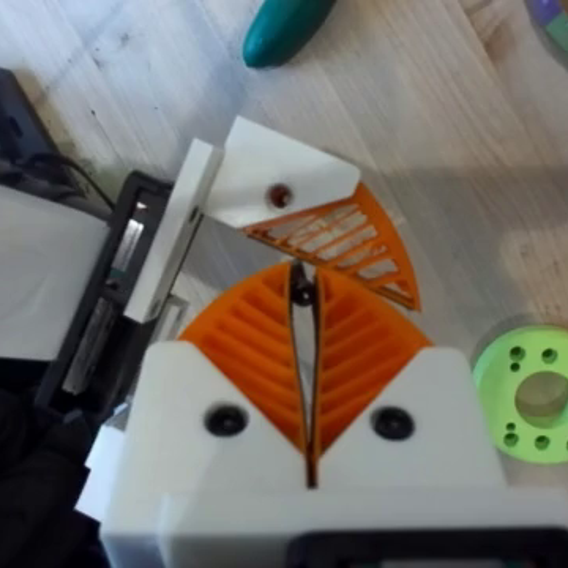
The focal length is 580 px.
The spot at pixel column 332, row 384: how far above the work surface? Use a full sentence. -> Relative to the work surface, the height of the spot at pixel column 332, row 384 is 289 millimetres.
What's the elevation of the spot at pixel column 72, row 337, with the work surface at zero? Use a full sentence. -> Relative to the work surface, the height of the spot at pixel column 72, row 337 is 197 millimetres.
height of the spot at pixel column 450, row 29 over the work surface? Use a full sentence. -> Measured up from the work surface, the spot at pixel column 450, row 29 is at 0 millimetres.
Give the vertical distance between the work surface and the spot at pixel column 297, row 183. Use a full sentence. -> The spot at pixel column 297, row 183 is 174 millimetres above the work surface.
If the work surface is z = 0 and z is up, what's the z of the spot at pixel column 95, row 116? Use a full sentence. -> Measured up from the work surface, the spot at pixel column 95, row 116 is at 0 millimetres.
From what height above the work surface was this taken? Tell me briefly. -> The camera is 390 millimetres above the work surface.
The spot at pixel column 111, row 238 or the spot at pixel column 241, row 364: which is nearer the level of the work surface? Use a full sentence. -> The one that's lower is the spot at pixel column 111, row 238.
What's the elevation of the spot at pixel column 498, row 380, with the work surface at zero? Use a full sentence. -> The spot at pixel column 498, row 380 is 20 millimetres above the work surface.
